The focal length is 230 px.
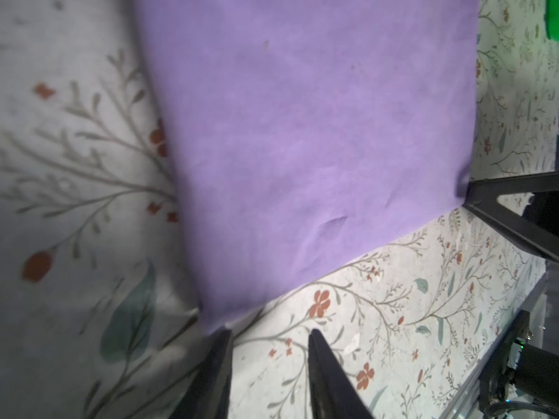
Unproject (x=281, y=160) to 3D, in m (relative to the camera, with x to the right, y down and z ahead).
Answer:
(0.000, -0.016, 0.085)

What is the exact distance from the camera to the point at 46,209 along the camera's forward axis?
0.061 metres

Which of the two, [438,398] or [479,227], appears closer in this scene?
[438,398]

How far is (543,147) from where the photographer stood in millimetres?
404

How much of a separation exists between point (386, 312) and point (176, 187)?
16.0cm

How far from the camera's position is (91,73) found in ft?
0.210

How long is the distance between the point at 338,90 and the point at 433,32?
0.277 feet

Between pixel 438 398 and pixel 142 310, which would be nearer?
pixel 142 310

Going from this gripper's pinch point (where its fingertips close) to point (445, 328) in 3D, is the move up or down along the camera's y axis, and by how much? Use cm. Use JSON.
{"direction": "down", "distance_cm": 5.5}

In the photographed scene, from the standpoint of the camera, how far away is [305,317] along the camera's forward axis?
0.122 m

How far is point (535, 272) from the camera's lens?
1.493 ft

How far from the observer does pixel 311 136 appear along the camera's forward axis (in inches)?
3.55

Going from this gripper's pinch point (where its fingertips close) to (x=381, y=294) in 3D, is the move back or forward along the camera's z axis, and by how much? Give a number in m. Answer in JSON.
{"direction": "forward", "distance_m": 0.068}

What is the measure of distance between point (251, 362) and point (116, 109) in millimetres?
105

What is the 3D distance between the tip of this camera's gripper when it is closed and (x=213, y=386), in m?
0.032

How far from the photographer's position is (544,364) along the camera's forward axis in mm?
334

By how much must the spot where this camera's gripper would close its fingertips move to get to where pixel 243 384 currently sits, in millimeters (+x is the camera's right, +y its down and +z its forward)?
(-11, 21, 9)

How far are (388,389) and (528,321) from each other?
415 mm

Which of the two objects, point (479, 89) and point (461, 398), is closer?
point (479, 89)

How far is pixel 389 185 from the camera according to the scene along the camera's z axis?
0.415ft

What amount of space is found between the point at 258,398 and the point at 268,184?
0.094 metres

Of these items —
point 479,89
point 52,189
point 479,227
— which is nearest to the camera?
point 52,189

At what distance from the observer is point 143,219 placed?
7.5 cm

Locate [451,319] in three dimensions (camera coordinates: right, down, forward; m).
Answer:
(0.169, 0.101, 0.240)

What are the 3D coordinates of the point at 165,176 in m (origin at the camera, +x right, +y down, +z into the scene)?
(-0.038, -0.010, 0.077)

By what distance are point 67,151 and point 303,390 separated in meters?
0.142

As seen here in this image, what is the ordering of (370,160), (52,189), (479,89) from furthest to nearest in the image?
(479,89)
(370,160)
(52,189)
